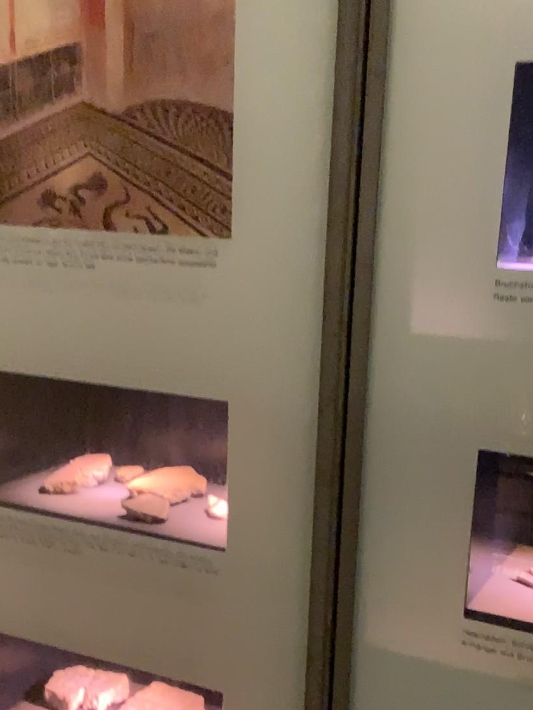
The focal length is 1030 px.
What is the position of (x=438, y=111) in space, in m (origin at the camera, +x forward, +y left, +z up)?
(0.83, -0.14, 0.19)

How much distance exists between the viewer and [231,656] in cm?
100

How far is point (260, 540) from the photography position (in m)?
0.97

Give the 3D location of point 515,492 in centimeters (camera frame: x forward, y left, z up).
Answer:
(85, -21, -11)

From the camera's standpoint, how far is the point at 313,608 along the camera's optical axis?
3.08 feet

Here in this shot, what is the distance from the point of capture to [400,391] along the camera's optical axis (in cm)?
88

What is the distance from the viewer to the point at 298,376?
0.93 m

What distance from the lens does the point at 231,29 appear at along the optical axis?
0.91 meters

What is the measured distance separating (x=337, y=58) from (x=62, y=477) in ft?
2.08

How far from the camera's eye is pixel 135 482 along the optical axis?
1209 mm

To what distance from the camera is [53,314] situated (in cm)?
104

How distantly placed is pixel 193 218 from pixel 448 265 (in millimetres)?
248

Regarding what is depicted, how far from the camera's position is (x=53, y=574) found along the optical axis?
1.09m

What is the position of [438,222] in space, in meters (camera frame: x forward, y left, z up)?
(0.84, -0.14, 0.11)

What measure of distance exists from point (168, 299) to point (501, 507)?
362 millimetres
